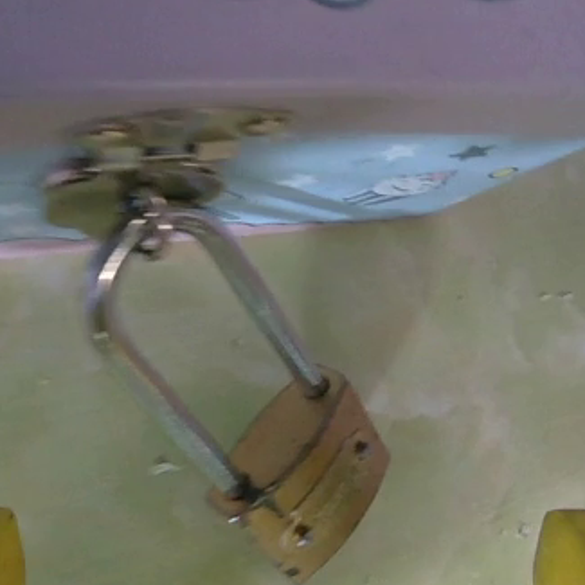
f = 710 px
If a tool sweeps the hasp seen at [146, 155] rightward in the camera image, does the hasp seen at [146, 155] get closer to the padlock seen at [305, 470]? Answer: yes
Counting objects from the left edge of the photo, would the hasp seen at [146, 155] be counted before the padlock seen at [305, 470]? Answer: yes
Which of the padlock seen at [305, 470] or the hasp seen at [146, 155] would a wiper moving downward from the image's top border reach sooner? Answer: the hasp
